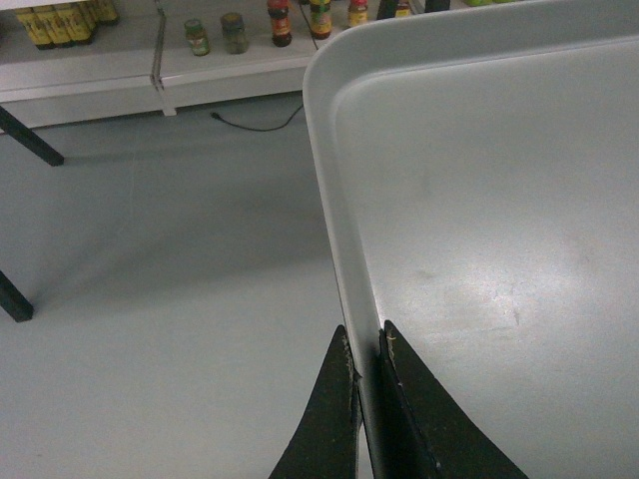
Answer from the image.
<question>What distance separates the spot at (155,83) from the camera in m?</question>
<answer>1.287m from the camera.</answer>
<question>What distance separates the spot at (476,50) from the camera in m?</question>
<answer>0.148m from the camera.</answer>
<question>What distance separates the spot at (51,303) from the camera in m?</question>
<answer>1.018m from the camera.</answer>
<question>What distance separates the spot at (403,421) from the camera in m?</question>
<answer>0.075m from the camera.</answer>
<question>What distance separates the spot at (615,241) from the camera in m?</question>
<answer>0.114m from the camera.</answer>
